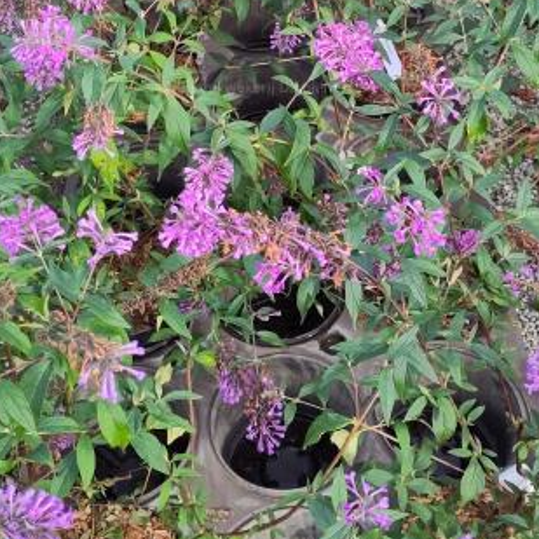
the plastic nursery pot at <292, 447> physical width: 19 cm
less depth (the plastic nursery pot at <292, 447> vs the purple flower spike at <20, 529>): the purple flower spike
